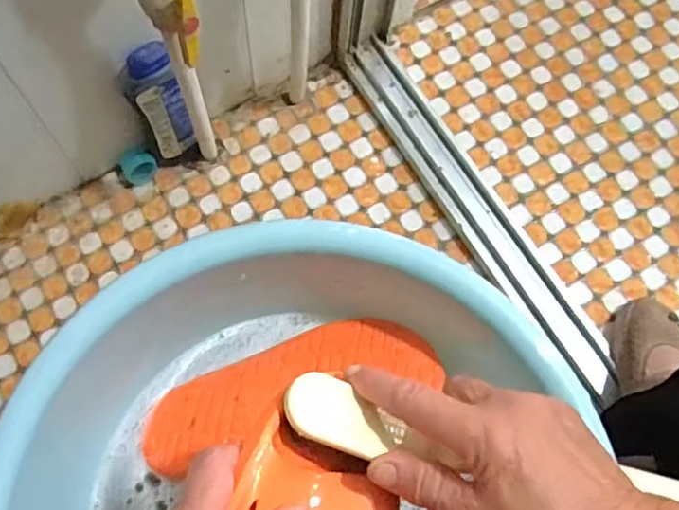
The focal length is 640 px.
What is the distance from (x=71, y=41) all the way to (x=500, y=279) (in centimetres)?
53.3

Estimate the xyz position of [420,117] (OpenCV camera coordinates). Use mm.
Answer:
(104, -177, 832)

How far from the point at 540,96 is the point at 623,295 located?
28.3 centimetres

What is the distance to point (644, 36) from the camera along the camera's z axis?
90.8 centimetres

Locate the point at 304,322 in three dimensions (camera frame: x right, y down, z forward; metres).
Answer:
(-0.033, 0.064, 0.605)

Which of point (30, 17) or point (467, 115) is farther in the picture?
point (467, 115)

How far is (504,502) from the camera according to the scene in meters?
0.288

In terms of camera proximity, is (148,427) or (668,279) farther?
(668,279)

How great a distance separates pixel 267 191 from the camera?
818 millimetres

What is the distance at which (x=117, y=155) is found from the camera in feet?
2.553

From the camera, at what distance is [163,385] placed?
58.1 cm

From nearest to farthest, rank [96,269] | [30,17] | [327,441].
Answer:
[327,441] < [30,17] < [96,269]

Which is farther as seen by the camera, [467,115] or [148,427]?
[467,115]

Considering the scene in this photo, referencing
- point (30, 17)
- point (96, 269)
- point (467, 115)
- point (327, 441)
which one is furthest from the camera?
point (467, 115)

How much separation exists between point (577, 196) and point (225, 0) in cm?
49.2

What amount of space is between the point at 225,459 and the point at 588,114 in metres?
0.742

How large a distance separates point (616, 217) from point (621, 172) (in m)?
0.064

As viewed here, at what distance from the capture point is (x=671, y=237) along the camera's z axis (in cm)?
82.2

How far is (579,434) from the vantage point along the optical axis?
0.313 m

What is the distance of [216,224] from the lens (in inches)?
31.65

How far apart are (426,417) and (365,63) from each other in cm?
62.8

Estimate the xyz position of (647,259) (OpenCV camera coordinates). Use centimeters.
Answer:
(37.7, 0.5, 81.4)

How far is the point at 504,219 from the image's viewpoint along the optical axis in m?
0.793
